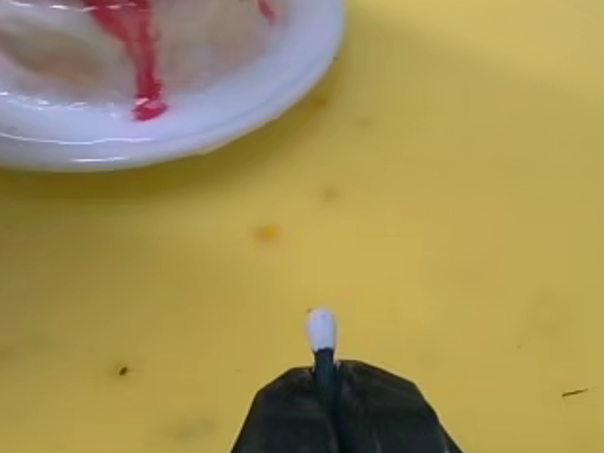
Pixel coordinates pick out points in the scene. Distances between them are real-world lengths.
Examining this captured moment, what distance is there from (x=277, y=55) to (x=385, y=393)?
115mm

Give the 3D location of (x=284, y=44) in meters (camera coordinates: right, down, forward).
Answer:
(-0.004, -0.043, 0.184)

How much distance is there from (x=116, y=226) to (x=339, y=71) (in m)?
0.076

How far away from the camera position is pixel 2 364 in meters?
0.134

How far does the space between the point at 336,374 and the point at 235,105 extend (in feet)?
0.307

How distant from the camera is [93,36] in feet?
0.514

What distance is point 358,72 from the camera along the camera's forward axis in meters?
0.203

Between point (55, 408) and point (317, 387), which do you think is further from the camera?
point (55, 408)

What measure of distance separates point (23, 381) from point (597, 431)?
0.342 ft

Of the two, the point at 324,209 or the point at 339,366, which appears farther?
the point at 324,209

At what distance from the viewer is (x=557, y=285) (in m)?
0.155

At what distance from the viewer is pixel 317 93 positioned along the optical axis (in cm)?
19.6

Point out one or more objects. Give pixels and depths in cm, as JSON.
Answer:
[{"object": "match", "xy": [319, 334], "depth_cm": 11.1}]

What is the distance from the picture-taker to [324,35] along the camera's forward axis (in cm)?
19.1

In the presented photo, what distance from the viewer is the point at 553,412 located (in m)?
0.135

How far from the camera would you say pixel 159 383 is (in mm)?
134

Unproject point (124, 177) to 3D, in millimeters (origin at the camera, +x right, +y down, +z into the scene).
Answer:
(-41, -11, 172)

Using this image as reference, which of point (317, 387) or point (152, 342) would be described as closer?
point (317, 387)
